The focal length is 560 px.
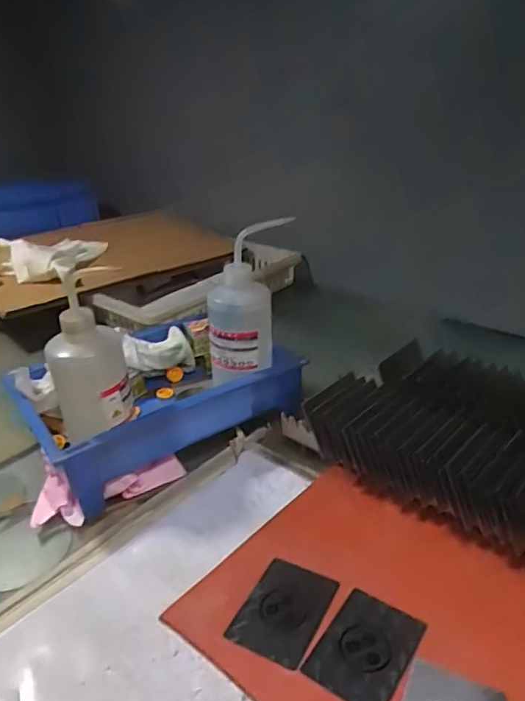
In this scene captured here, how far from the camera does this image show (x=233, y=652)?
415mm

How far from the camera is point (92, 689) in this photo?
15.69 inches

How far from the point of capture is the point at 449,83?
827 mm

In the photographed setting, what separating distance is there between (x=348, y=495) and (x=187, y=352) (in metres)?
0.29

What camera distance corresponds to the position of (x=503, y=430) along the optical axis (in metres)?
0.50

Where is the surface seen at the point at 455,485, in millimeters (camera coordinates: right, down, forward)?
(159, 112, 460)

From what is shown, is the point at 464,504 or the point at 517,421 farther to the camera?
the point at 517,421

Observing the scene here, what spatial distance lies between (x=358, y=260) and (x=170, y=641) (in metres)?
0.87

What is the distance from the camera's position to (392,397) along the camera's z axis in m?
0.57

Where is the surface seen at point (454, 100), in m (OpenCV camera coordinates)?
(0.285, -0.370, 0.834)

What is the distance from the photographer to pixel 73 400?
1.749ft

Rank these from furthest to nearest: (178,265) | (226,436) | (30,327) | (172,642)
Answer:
(178,265) > (30,327) > (226,436) > (172,642)

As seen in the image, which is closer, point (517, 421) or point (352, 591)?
point (352, 591)

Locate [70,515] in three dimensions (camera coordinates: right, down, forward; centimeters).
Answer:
(-19.6, 16.9, 56.4)

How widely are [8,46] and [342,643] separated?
514 mm

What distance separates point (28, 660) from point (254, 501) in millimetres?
247

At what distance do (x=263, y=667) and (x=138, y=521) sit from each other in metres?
0.20

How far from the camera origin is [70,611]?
461 millimetres

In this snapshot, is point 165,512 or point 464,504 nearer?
point 464,504

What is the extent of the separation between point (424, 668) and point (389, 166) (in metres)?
0.84

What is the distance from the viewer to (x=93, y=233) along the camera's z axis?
120.3cm

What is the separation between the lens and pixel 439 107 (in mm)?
860

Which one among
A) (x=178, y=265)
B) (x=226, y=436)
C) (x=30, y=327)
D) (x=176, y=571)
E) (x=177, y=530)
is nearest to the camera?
(x=176, y=571)
